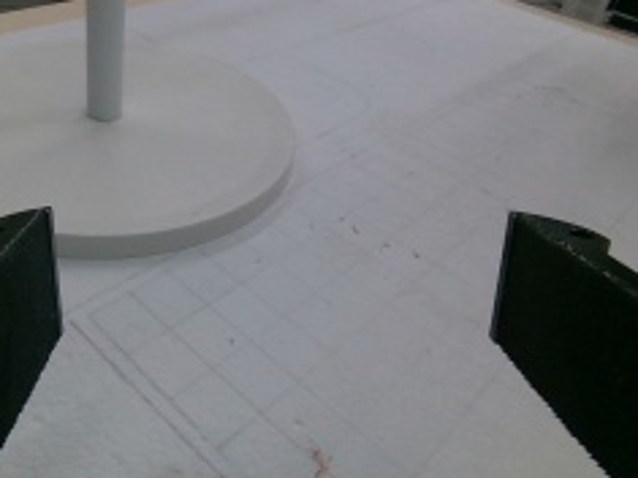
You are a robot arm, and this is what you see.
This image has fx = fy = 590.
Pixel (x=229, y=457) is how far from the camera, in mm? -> About 186 millimeters from the camera.
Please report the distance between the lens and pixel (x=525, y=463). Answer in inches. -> The depth is 8.3 inches.
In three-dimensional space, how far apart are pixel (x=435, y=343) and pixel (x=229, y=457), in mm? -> The distance is about 98 millimeters.
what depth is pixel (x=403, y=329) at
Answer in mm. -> The depth is 248 millimeters.
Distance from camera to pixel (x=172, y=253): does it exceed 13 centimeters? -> yep
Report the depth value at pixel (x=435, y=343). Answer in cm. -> That's 24.6 centimeters.
